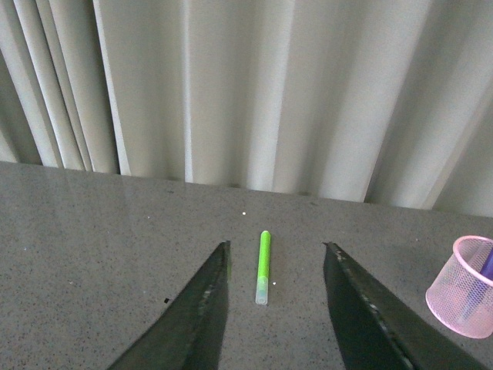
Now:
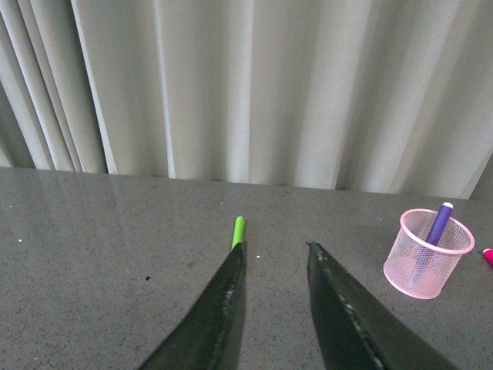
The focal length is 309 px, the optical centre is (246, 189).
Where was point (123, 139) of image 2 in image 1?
[139, 139]
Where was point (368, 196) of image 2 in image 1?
[400, 212]
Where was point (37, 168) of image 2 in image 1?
[44, 165]
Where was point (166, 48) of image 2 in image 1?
[193, 42]
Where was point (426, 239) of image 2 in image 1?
[480, 271]
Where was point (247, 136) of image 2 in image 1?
[275, 142]
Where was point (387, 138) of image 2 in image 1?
[426, 150]
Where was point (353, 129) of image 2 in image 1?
[389, 139]
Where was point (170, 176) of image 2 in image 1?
[187, 180]
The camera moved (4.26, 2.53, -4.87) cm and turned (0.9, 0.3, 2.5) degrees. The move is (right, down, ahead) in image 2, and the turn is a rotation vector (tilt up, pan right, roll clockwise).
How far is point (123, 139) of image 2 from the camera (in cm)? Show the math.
Match in image 1: (139, 139)
Lens distortion: small
With the camera's turn undone = (139, 139) rotated by (-0.9, -0.3, -2.5) degrees = (135, 149)
Shift in x = 135 - 123 = 12 px
Pixels from centre = 135 - 246 = -111 px
Depth = (focal length * move right - pixels from centre * move ahead) / shift = (309 * 4.26 - (-111) * (-4.87)) / 12 = (1316.34 - 540.57) / 12 = 775.77 / 12 = 64.6 cm
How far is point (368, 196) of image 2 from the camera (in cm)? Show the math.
Match in image 1: (400, 212)
Lens distortion: small
With the camera's turn undone = (400, 212) rotated by (-0.9, -0.3, -2.5) degrees = (399, 210)
Shift in x = 399 - 368 = 31 px
Pixels from centre = 399 - 246 = 153 px
Depth = (focal length * move right - pixels from centre * move ahead) / shift = (309 * 4.26 - 153 * (-4.87)) / 31 = (1316.34 - (-745.11)) / 31 = 2061.45 / 31 = 66.5 cm
